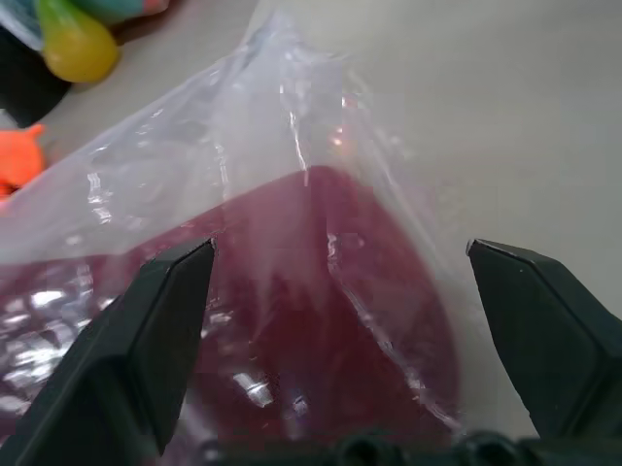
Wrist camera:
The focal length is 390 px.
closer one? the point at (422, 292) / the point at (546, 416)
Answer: The point at (546, 416) is closer.
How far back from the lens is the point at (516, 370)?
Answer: I'd say 3.2 inches.
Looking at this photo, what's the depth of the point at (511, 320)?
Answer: I'd estimate 3.2 inches.
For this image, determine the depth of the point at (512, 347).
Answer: It's 3.2 inches away.
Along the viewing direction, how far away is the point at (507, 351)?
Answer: Approximately 3.3 inches.
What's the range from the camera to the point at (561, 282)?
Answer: It's about 2.8 inches away.
